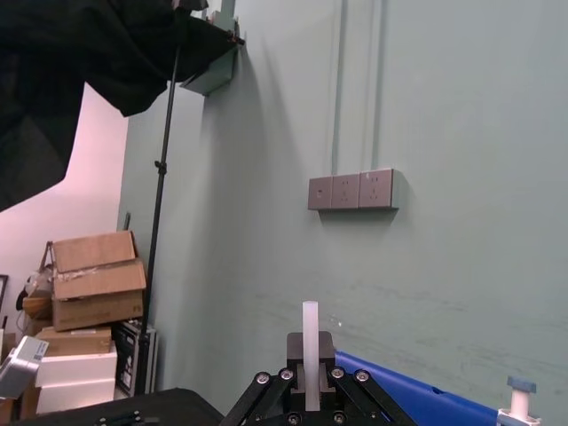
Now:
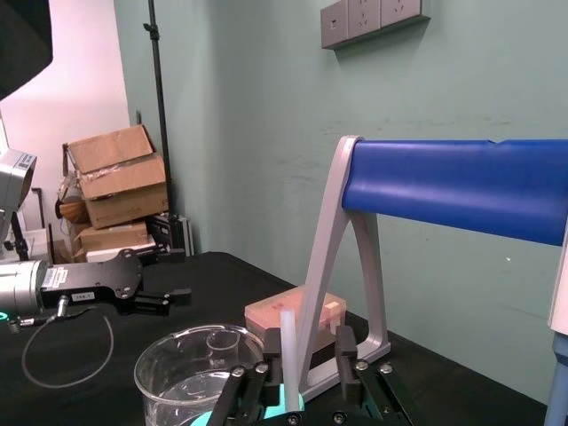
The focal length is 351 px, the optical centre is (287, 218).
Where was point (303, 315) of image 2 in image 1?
out of view
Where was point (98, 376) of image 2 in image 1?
out of view
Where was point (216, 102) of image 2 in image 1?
[206, 226]
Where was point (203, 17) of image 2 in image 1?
[207, 153]
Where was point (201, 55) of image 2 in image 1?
[199, 182]
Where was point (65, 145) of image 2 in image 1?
[49, 243]
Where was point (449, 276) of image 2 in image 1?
out of view
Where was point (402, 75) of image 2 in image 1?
[374, 247]
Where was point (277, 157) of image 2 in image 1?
[256, 290]
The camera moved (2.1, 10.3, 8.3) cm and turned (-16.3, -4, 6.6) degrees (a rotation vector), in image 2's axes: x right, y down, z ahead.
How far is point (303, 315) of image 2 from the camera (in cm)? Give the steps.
Same point in image 1: out of view, so can't triangulate
Estimated depth ≈ 35.4 cm
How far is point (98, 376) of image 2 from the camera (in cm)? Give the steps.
Same point in image 1: out of view, so can't triangulate
Estimated depth ≈ 41.8 cm
